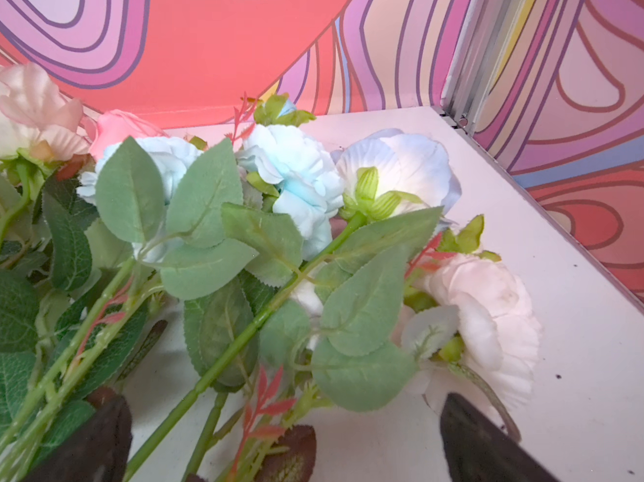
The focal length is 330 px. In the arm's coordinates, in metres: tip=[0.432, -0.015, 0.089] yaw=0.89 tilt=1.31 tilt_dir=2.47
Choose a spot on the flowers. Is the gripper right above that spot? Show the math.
Flowers: pixel (185, 217)
Spot straight below the gripper: (279, 465)
Offset right in the image ≈ -0.042 m
Offset up in the image ≈ 0.080 m
Image right, in the arm's axes = (cos(yaw), sin(yaw)) = (cos(0.89), sin(0.89)) = (0.629, 0.777)
Image up, in the arm's axes = (-sin(yaw), cos(yaw)) = (-0.777, 0.629)
Move = offset right × image right + offset up × image up = -0.042 × (0.629, 0.777) + 0.080 × (-0.777, 0.629) = (-0.089, 0.018) m
Goal = tip + move = (0.432, -0.015) + (-0.089, 0.018) = (0.343, 0.003) m
Distance to move = √((-0.089)² + 0.018²) = 0.091 m
Lined up (within 0.02 m)? 0.091 ≥ 0.02, so no
